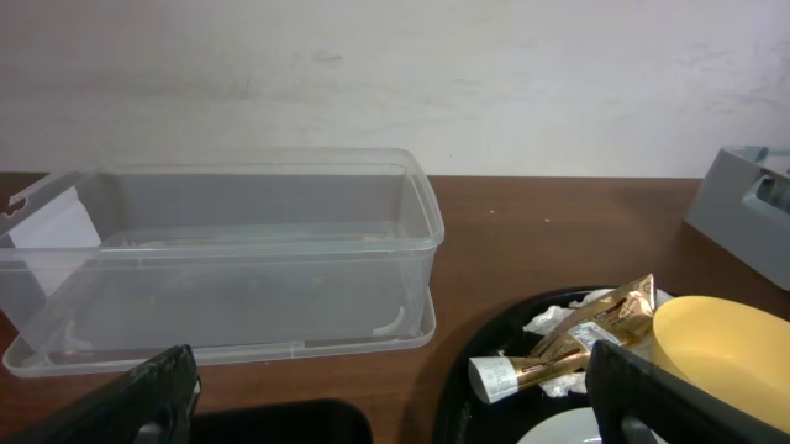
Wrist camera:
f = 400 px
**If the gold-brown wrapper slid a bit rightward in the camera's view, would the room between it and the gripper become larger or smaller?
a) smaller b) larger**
b

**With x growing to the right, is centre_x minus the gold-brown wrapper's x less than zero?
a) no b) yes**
b

